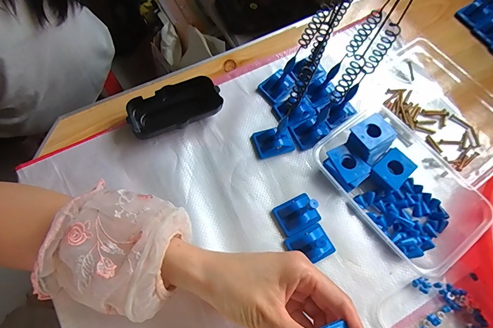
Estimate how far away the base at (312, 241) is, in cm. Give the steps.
Edges: (287, 249), (323, 229)
True size ~ 4.3 cm
Size in pixels = sqrt((323 - 287)**2 + (249 - 229)**2) = 41 px
Focal length ~ 320 px
Depth = focal length * true size / size in pixels = 320 * 4.3 / 41 = 33.6 cm
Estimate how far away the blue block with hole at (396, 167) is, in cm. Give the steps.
Edges: (405, 155), (377, 187)
True size ~ 4.7 cm
Size in pixels = sqrt((405 - 377)**2 + (187 - 155)**2) = 43 px
Depth = focal length * true size / size in pixels = 320 * 4.7 / 43 = 35.0 cm
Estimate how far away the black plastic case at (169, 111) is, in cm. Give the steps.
Edges: (127, 121), (220, 90)
True size ~ 11.8 cm
Size in pixels = sqrt((220 - 127)**2 + (121 - 90)**2) = 98 px
Depth = focal length * true size / size in pixels = 320 * 11.8 / 98 = 38.5 cm
